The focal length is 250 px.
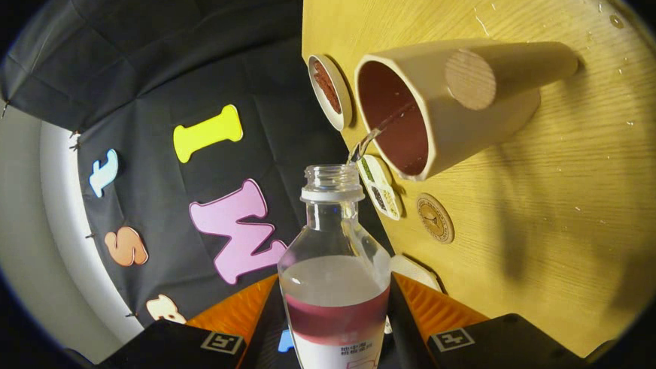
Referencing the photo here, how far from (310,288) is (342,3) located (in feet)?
1.49

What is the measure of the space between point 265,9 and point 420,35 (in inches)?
31.50

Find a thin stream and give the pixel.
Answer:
(368, 140)

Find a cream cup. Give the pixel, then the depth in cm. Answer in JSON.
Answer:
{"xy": [453, 122], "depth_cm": 10.1}

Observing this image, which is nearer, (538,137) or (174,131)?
(538,137)

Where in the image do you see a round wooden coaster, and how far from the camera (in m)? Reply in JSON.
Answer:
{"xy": [434, 218], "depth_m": 0.365}

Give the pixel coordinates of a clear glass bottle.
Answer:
(332,249)

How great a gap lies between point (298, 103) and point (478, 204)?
2.422 feet

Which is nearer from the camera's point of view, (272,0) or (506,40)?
(506,40)

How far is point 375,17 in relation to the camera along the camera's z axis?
26.0 cm

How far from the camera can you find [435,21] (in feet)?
0.57

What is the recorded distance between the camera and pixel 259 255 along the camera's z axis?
76.8cm

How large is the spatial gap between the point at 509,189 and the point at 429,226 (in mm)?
214

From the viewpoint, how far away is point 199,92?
836mm

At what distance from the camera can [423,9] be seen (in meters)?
0.18

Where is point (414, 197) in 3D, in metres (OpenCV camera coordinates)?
(0.154, 0.027, 0.420)

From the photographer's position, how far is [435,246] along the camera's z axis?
1.350 feet

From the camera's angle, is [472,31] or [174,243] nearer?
[472,31]

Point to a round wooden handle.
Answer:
[471, 79]

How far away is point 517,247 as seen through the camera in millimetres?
207

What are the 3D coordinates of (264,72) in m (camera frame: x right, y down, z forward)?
(-0.254, -0.497, 0.847)

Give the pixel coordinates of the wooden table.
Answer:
[566,211]

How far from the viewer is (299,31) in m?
0.83
